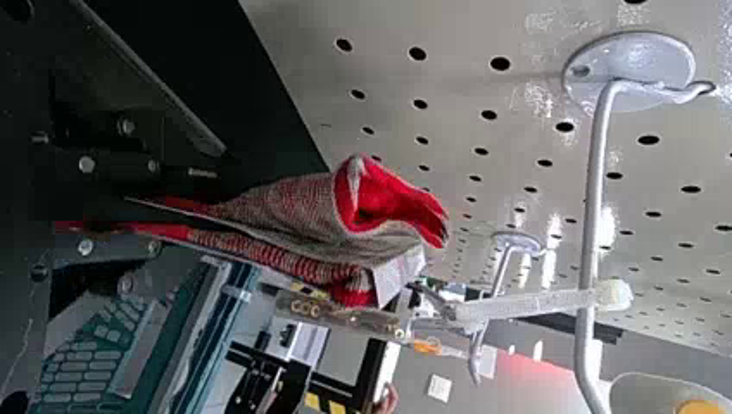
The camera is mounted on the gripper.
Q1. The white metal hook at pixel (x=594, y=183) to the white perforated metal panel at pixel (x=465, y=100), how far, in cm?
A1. 6.5

